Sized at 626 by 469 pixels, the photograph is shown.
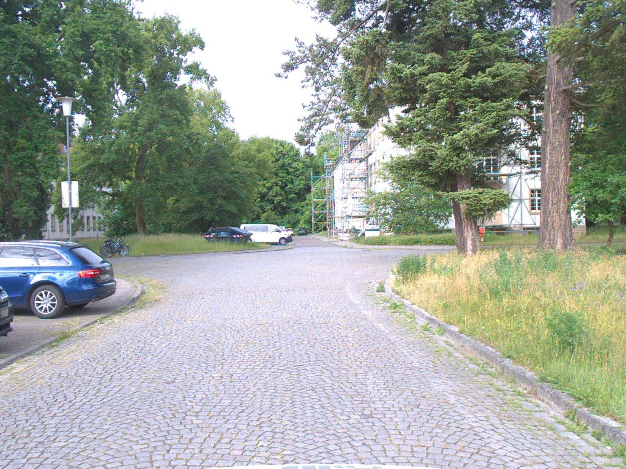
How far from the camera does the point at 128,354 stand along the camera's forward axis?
8.11 metres

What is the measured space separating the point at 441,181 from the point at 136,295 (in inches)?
515

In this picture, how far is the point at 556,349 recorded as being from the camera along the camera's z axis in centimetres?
665

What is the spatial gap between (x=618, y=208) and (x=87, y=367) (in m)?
15.8

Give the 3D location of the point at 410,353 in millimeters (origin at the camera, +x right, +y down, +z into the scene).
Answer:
(1216, 1421, 7949)

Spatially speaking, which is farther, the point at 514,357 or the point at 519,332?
the point at 519,332

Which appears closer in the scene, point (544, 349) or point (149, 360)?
point (544, 349)

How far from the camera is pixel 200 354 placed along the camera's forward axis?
799 cm

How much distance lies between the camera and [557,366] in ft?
20.3

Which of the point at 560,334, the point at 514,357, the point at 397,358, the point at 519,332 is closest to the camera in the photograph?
the point at 560,334

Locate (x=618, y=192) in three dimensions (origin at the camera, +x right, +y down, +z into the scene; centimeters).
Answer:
(863, -114, 1807)

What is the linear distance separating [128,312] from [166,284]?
6693mm

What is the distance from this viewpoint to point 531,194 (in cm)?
5562

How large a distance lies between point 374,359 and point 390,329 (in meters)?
2.26

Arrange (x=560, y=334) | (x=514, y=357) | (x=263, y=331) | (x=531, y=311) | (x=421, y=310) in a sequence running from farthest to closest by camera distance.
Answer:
1. (x=421, y=310)
2. (x=263, y=331)
3. (x=531, y=311)
4. (x=514, y=357)
5. (x=560, y=334)

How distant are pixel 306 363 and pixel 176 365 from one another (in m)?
1.52

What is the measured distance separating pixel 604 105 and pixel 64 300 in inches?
681

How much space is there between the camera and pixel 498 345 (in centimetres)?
785

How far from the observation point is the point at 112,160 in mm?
58851

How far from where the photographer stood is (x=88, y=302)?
1241cm

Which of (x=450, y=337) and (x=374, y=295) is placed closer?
(x=450, y=337)

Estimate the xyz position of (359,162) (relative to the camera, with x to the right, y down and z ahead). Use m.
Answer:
(5.37, -7.99, 73.42)

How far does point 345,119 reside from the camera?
2499 cm
